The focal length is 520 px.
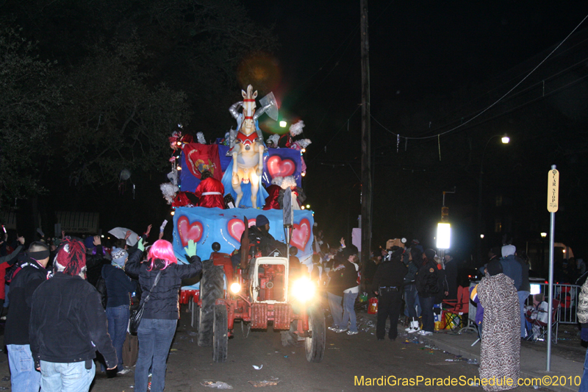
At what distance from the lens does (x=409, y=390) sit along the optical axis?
272 inches

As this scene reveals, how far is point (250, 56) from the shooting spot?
70.3 feet

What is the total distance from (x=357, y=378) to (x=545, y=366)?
3083 mm

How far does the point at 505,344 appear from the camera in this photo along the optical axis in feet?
21.9

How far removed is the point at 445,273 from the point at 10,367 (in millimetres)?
10336

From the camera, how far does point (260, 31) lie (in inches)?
826

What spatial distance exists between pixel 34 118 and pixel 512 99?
82.3 ft

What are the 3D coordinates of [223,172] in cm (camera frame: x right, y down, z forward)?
(-194, -65, 1428)

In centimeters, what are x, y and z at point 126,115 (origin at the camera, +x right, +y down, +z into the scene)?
(-554, -268, 1709)

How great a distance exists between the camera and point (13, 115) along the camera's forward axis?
40.4ft

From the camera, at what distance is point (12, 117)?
40.7 feet

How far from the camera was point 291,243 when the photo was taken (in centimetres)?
1188

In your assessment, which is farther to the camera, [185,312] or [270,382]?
[185,312]

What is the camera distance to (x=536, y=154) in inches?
1090

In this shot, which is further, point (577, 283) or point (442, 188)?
point (442, 188)

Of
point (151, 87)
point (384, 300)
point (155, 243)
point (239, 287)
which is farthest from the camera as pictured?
point (151, 87)

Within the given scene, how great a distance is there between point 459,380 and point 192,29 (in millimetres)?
17234

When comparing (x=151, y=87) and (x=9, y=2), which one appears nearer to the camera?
(x=9, y=2)

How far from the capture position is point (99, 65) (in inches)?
597

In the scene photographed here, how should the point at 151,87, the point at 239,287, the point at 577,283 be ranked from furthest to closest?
the point at 151,87 > the point at 577,283 > the point at 239,287

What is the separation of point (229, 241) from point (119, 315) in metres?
4.35

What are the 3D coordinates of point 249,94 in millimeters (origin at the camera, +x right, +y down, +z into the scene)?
(-1141, -2602, 13234)

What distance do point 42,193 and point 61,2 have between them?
5.90 meters
